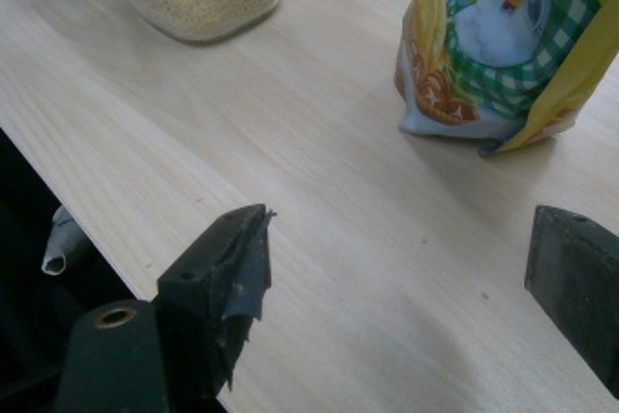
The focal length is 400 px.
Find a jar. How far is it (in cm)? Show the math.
Location: (197, 11)
Edge pixels: (139, 12), (268, 12)
Apparent span = 268 - 139 = 129 px
Physical span ≈ 7.0 cm
Depth = focal length × physical span / apparent span = 400 × 7.0 / 129 = 21.7 cm
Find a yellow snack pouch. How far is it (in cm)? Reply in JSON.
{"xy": [510, 46], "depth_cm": 12.5}
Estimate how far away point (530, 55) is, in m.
0.119
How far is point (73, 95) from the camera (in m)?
0.190
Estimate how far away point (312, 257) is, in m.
0.149
